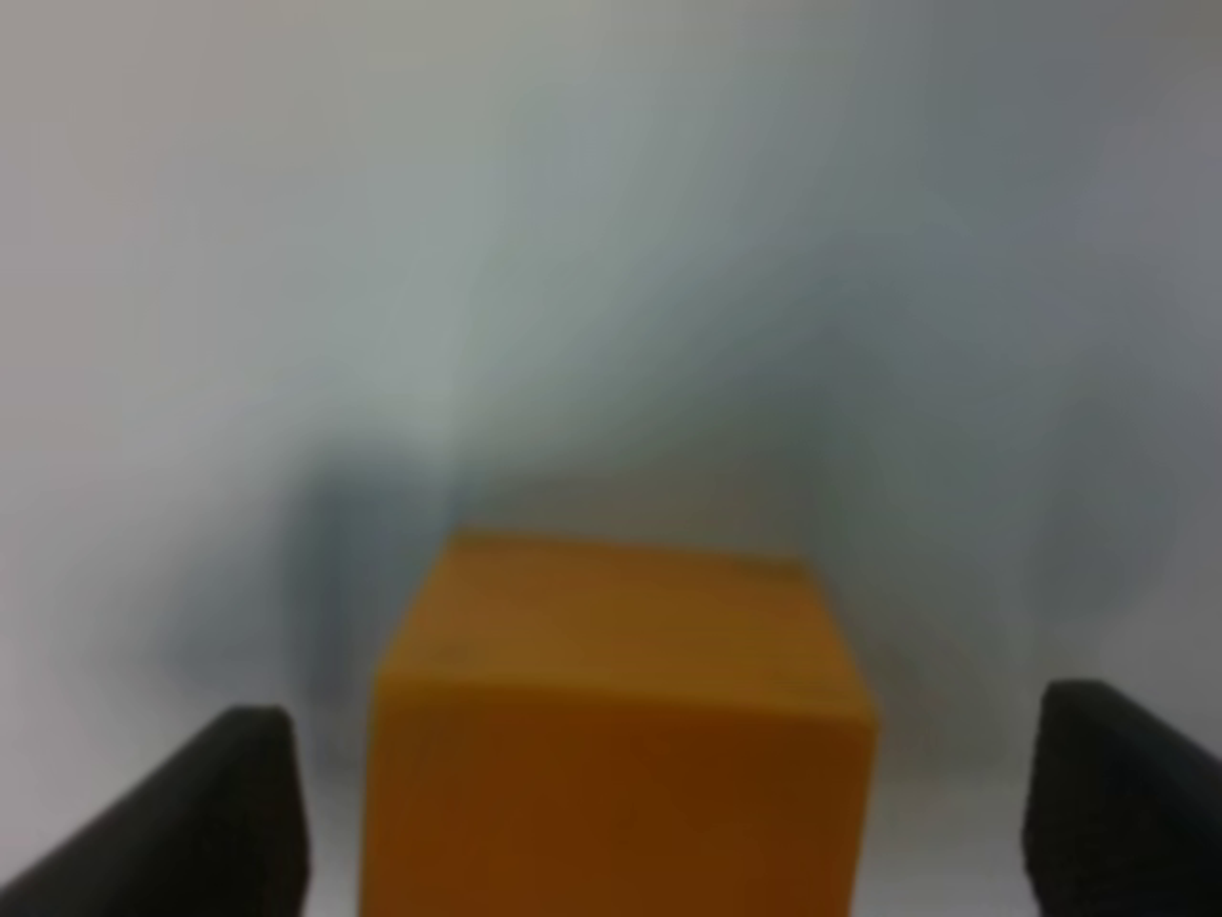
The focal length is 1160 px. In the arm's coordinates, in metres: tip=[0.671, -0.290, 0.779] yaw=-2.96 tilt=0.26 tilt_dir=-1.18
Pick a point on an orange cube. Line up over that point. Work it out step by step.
Orange cube: at (621, 726)
Spot straight below the gripper: (639, 749)
Offset right in the picture ≈ -0.002 m
Offset up in the picture ≈ 0.014 m
Picture right, in the arm's axes = (cos(yaw), sin(yaw)) = (cos(-2.96), sin(-2.96)) = (-0.984, -0.181)
Picture up, in the arm's axes = (-sin(yaw), cos(yaw)) = (0.181, -0.984)
Move = offset right * picture right + offset up * picture up = -0.002 * (-0.984, -0.181) + 0.014 * (0.181, -0.984) = (0.005, -0.013) m
Target = tip + move = (0.671, -0.290) + (0.005, -0.013) = (0.676, -0.303) m
Length of the move = sqrt(0.005^2 + (-0.013)^2) = 0.014 m
Lined up to begin with (within 0.02 m)? 0.014 < 0.02, so yes
